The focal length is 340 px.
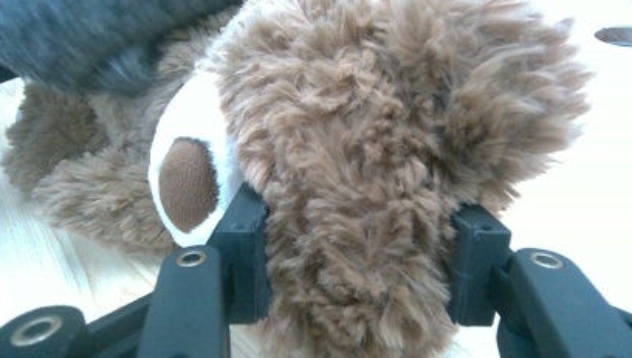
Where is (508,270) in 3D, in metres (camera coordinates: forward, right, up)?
(0.070, 0.040, -0.019)

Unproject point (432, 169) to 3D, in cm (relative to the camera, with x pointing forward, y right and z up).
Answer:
(7.5, 2.6, 0.2)

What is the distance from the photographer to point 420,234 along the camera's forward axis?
0.075 metres

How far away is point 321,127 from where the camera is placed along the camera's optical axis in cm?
7.7

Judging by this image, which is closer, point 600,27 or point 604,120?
point 604,120

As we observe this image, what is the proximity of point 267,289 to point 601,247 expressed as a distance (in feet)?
0.498

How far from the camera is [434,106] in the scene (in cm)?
7.4

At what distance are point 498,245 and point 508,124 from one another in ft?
0.084

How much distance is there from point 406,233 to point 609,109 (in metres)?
0.228

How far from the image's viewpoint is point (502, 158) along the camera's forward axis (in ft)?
0.244

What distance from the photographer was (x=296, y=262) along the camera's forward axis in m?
0.078

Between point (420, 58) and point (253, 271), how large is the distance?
5.8 centimetres

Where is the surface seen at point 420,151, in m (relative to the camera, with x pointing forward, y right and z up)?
(0.074, 0.023, 0.006)

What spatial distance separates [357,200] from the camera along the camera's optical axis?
0.075 m

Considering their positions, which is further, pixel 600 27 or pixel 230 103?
pixel 600 27

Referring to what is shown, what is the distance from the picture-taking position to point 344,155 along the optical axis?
76 millimetres

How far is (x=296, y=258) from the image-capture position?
0.257 ft

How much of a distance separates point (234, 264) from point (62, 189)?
0.144 m

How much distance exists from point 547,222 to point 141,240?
199 millimetres

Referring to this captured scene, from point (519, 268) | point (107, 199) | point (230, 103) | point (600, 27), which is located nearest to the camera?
point (519, 268)

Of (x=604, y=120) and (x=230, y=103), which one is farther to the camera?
(x=604, y=120)

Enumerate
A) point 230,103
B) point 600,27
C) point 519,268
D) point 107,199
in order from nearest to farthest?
point 519,268 → point 230,103 → point 107,199 → point 600,27

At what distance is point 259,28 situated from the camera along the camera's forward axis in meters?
0.086
